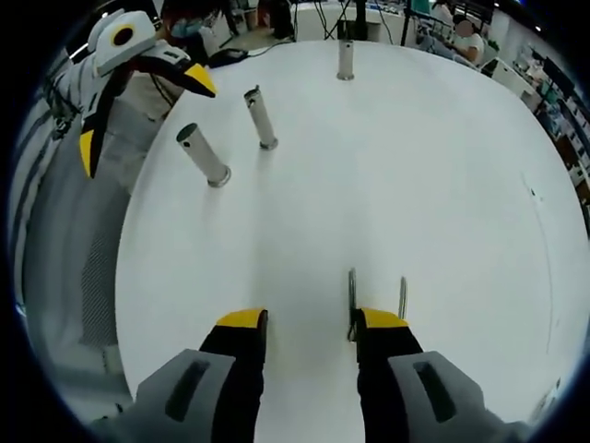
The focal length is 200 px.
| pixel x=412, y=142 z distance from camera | 17.0 cm. |
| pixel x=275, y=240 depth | 14.4 cm. |
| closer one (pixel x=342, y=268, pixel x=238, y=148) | Pixel x=342, y=268. |
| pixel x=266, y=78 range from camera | 24.6 cm. |
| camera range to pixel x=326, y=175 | 16.2 cm. |
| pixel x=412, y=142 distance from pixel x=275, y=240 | 16.9 cm. |
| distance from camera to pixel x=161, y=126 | 23.9 cm. |
